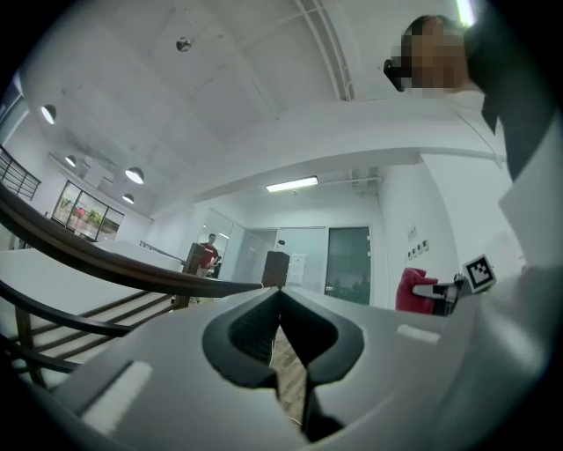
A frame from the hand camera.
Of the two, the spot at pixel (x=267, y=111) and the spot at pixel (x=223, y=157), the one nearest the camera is the spot at pixel (x=267, y=111).
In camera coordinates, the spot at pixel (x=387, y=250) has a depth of 6.0 ft.
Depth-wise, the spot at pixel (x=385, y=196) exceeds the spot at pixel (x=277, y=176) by 1.6 ft.
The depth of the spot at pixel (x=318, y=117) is 4.5 ft.
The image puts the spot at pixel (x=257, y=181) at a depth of 5.1 ft.
